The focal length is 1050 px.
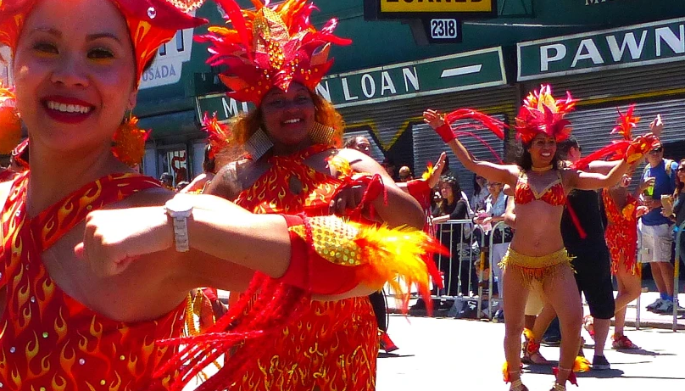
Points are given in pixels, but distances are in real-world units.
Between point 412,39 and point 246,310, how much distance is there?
16.5 m

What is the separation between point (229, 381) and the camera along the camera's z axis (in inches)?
78.4

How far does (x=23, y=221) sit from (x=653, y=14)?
13447mm

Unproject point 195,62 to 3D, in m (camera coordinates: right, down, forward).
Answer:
(-3.38, -3.06, 24.11)

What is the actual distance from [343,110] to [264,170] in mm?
15321

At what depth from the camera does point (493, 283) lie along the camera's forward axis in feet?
42.9

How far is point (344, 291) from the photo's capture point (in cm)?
195

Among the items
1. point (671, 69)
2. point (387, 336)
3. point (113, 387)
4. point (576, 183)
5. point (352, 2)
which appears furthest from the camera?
point (352, 2)

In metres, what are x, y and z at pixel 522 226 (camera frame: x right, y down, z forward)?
(1.32, 0.23, 7.66)

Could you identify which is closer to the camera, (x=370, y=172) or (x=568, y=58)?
(x=370, y=172)

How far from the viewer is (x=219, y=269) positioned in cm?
209

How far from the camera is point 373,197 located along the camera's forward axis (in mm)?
3808

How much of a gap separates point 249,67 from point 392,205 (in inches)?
34.9

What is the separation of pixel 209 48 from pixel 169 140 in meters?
20.0

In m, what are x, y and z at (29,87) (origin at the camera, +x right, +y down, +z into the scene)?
(-0.65, -0.22, 2.18)

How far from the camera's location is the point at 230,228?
1810mm

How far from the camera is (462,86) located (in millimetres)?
16978

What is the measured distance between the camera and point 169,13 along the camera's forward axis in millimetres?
2221

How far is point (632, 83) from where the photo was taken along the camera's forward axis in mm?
14727

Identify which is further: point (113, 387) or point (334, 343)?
point (334, 343)

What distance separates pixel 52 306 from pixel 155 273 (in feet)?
0.79

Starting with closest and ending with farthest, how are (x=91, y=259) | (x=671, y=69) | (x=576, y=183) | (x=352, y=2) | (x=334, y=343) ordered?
1. (x=91, y=259)
2. (x=334, y=343)
3. (x=576, y=183)
4. (x=671, y=69)
5. (x=352, y=2)

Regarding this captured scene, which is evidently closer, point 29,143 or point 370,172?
point 29,143
